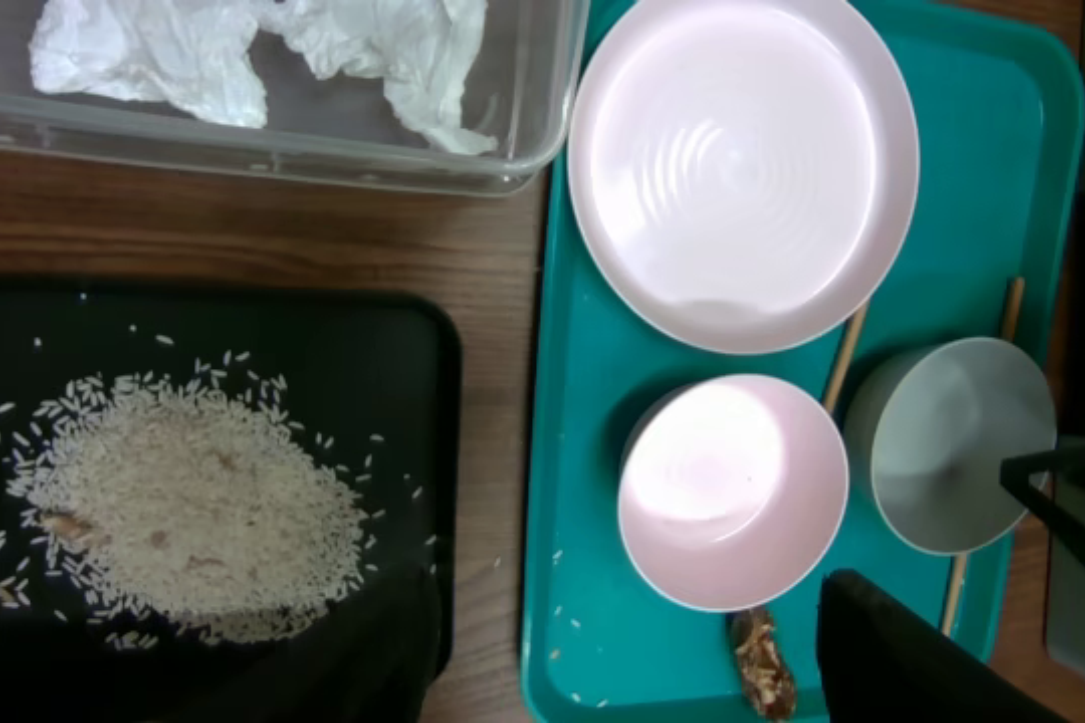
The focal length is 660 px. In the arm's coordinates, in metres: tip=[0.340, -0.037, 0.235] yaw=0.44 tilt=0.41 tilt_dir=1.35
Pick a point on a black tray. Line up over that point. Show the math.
Black tray: at (362, 348)
Going straight down, the gripper lands at: (504, 365)
Offset right in the picture ≈ -0.066 m
Offset up in the picture ≈ 0.010 m
Picture right, in the arm's axes = (cos(yaw), sin(yaw)) = (cos(0.44), sin(0.44)) = (0.905, 0.426)
Picture up, in the arm's axes = (-sin(yaw), cos(yaw)) = (-0.426, 0.905)
Move = offset right · picture right + offset up · picture up = -0.066 · (0.905, 0.426) + 0.010 · (-0.426, 0.905) = (-0.064, -0.019) m
Goal = tip + move = (0.340, -0.037) + (-0.064, -0.019) = (0.276, -0.056) m
Length of the move = √((-0.064)² + (-0.019)²) = 0.067 m
Lined up to begin with (within 0.02 m)? 0.067 ≥ 0.02, so no
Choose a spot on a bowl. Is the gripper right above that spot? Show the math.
Bowl: at (734, 472)
Going straight down, the gripper lands at: (504, 365)
Offset right in the picture ≈ 0.123 m
Offset up in the picture ≈ -0.062 m
Picture right, in the arm's axes = (cos(yaw), sin(yaw)) = (cos(0.44), sin(0.44)) = (0.905, 0.426)
Picture up, in the arm's axes = (-sin(yaw), cos(yaw)) = (-0.426, 0.905)
Move = offset right · picture right + offset up · picture up = 0.123 · (0.905, 0.426) + (-0.062) · (-0.426, 0.905) = (0.138, -0.004) m
Goal = tip + move = (0.340, -0.037) + (0.138, -0.004) = (0.478, -0.041) m
Length of the move = √(0.138² + (-0.004)²) = 0.138 m
Lined up (within 0.02 m)? 0.138 ≥ 0.02, so no
